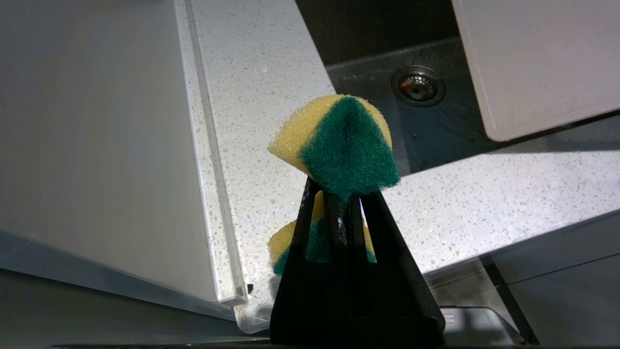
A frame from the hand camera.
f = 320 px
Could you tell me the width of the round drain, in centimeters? 11.8
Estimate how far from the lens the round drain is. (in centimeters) 69.3
